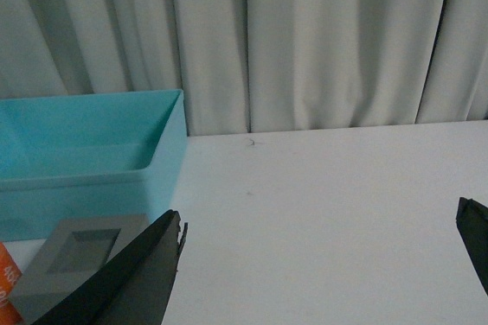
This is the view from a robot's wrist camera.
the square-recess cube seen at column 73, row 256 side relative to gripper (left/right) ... Left
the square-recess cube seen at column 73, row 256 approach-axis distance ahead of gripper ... 15.7 centimetres
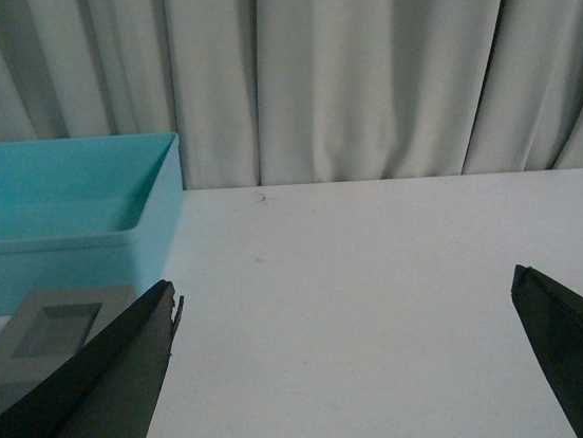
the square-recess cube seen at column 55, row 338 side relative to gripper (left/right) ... Left
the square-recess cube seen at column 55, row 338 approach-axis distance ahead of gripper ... 15.7 centimetres
